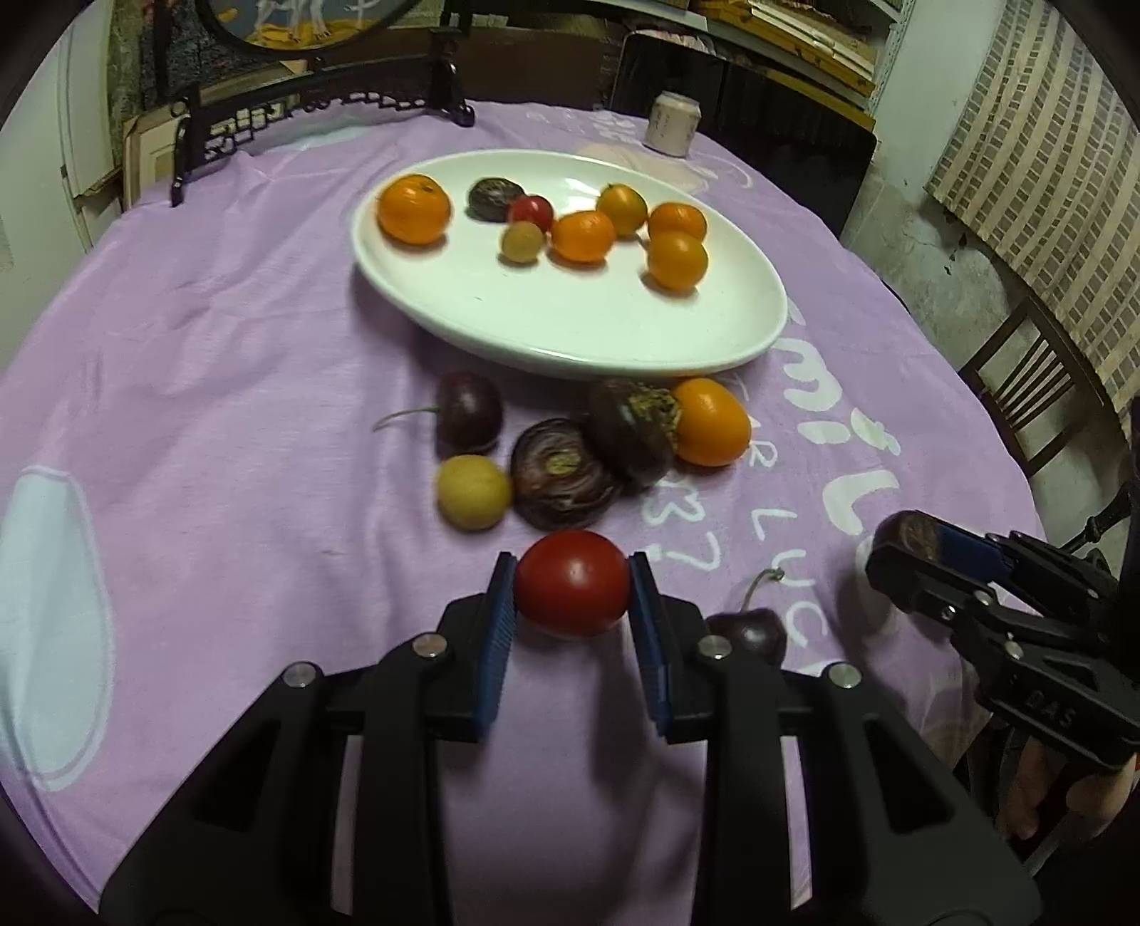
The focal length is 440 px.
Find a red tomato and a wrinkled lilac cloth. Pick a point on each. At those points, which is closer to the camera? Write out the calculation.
Red tomato: pixel (571, 580), depth ~ 10.4 cm
Wrinkled lilac cloth: pixel (204, 384), depth ~ 14.8 cm
Comparison: 10.4 < 14.8
Answer: red tomato
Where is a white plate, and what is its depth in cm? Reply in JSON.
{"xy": [548, 316], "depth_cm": 20.9}
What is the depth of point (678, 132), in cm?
45.3
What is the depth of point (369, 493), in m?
0.141
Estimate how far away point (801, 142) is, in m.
1.110
